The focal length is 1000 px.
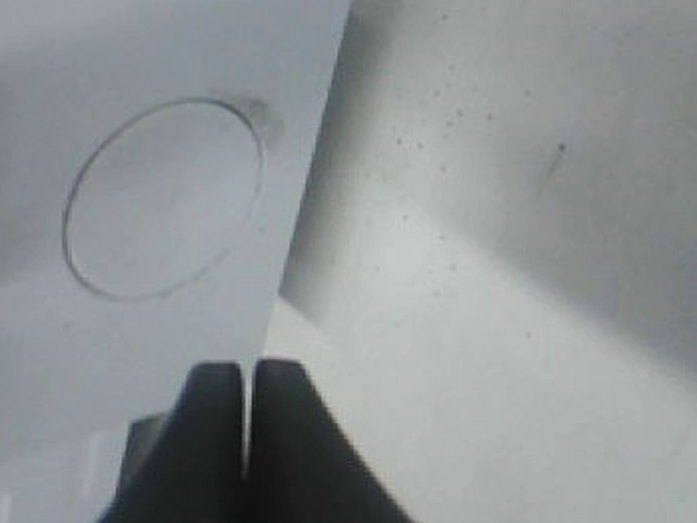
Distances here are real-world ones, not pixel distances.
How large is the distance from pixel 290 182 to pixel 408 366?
0.137ft

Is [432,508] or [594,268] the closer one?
[594,268]

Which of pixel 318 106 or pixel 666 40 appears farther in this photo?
pixel 318 106

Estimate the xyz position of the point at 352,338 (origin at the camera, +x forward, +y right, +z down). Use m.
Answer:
(0.193, 0.001, 0.015)

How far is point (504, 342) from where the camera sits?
0.166 meters

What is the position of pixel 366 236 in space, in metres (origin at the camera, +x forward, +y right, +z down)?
(0.185, 0.003, -0.005)

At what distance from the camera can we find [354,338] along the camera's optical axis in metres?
0.193

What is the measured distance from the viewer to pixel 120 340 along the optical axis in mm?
159

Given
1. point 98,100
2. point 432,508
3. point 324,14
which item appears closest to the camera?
point 98,100

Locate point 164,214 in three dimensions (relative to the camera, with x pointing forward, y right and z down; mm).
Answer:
(150, -28, -7)

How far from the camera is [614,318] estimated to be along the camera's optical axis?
0.151 meters

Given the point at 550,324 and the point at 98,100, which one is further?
the point at 550,324

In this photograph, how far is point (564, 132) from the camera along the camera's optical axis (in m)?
0.151

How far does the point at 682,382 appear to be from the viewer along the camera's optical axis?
0.477 ft

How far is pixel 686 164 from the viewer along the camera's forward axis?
0.138 meters

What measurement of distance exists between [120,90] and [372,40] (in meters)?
0.058

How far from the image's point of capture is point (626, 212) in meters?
0.146

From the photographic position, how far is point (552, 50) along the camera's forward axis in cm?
14.9

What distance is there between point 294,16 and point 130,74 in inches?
1.12

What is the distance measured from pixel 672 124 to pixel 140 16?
0.072 meters

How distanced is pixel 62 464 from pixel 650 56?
0.111 m

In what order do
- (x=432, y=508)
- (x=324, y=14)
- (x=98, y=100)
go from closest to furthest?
(x=98, y=100) → (x=324, y=14) → (x=432, y=508)
